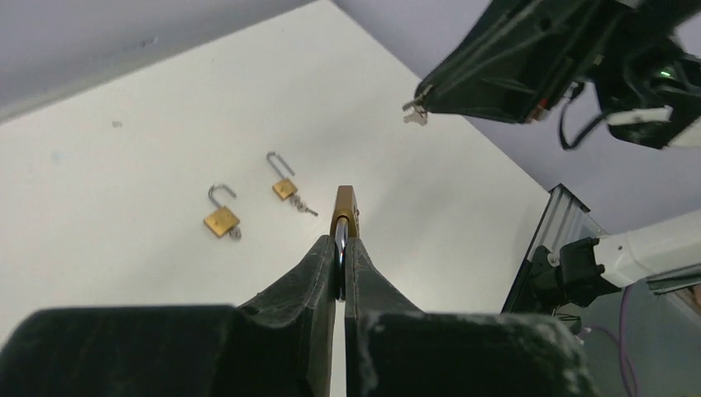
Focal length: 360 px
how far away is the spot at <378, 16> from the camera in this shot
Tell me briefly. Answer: About 0.853 m from the camera.
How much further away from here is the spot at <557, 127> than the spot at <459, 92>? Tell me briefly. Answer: 0.535 m more distance.
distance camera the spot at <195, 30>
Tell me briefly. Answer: 0.641 m from the camera.
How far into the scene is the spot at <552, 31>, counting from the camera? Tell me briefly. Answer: 0.211 m or so.
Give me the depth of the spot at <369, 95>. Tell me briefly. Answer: 0.736 m.
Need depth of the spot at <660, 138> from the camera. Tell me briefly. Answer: The camera is 0.304 m from the spot at <660, 138>.
